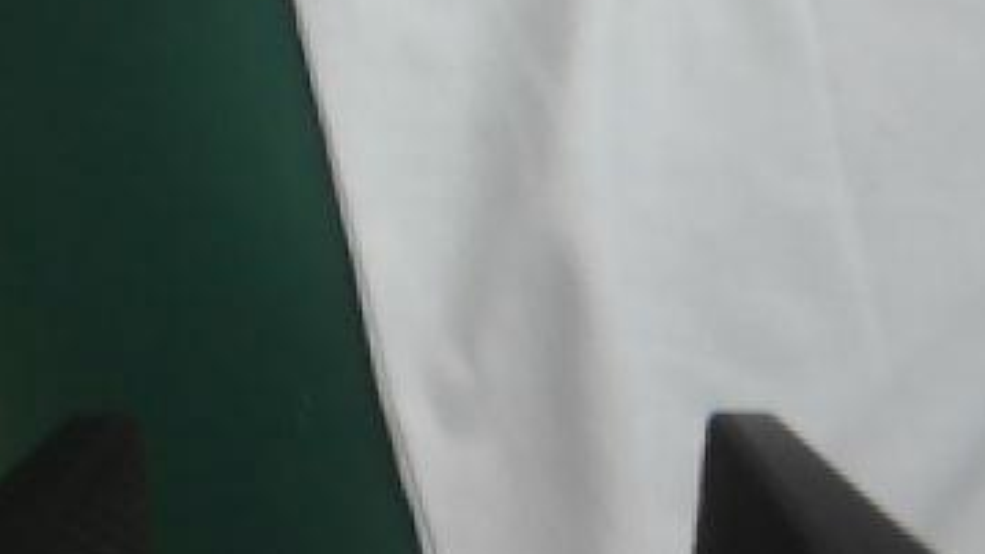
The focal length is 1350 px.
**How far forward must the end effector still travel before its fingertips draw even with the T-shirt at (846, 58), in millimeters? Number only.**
193

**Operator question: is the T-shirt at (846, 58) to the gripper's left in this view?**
No.

